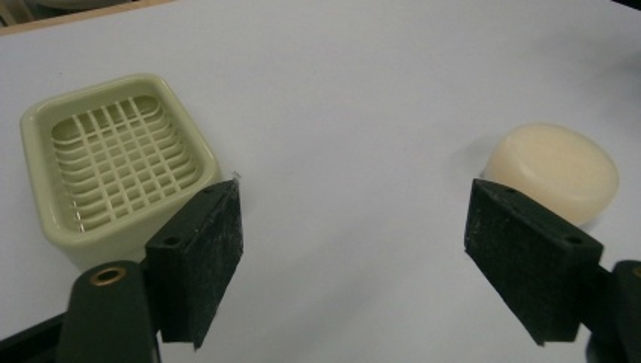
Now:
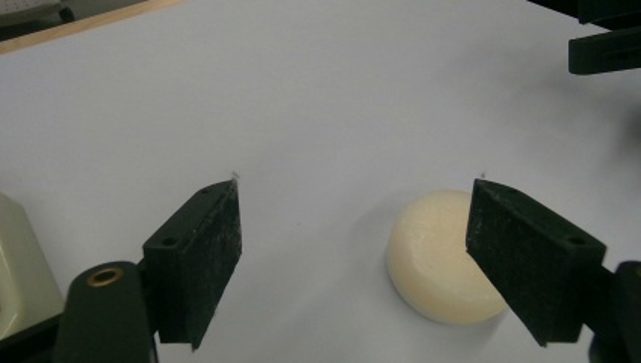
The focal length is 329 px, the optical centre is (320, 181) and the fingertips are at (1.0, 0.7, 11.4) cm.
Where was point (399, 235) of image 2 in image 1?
[504, 152]
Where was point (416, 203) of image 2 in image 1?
[518, 130]
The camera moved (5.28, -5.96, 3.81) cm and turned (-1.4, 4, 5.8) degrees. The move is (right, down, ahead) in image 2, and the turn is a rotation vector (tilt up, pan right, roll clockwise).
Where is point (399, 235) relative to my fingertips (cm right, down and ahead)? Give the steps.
Same point in image 1: (504, 152)
Lens distortion: small
Without the rotation = (504, 152) rotated by (1.4, -4, -5.8) degrees = (471, 128)
Disparity in y = 128 − 235 = -107 px
Pixels from centre = 128 − 181 = -53 px
Depth = (focal length × move down − pixels from centre × move ahead) / disparity = (329 × (-5.96) − (-53) × 3.81) / (-107) = (-1960.84 − (-201.93)) / (-107) = -1758.91 / (-107) = 16.4 cm
Right of the camera = (x − centre x) × depth / focal length = (399 − 320) × 16.4 / 329 = 3.9 cm
Down from the camera = (y − centre y) × depth / focal length = (235 − 181) × 16.4 / 329 = 2.7 cm
Offset = (right, down, depth) − fingertips = (3.9, 2.7, 16.4) − (1.0, 0.7, 11.4) = (2.9, 2.0, 5.0) cm
Between the fingers? no
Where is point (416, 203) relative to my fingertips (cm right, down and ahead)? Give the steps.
Same point in image 1: (518, 130)
Lens distortion: small
Without the rotation = (518, 130) rotated by (1.4, -4, -5.8) degrees = (483, 106)
Disparity in y = 106 − 203 = -97 px
Pixels from centre = 106 − 181 = -75 px
Depth = (focal length × move down − pixels from centre × move ahead) / disparity = (329 × (-5.96) − (-75) × 3.81) / (-97) = (-1960.84 − (-285.75)) / (-97) = -1675.09 / (-97) = 17.3 cm
Right of the camera = (x − centre x) × depth / focal length = (416 − 320) × 17.3 / 329 = 5.0 cm
Down from the camera = (y − centre y) × depth / focal length = (203 − 181) × 17.3 / 329 = 1.2 cm
Offset = (right, down, depth) − fingertips = (5.0, 1.2, 17.3) − (1.0, 0.7, 11.4) = (4.0, 0.5, 5.9) cm
Between the fingers? no
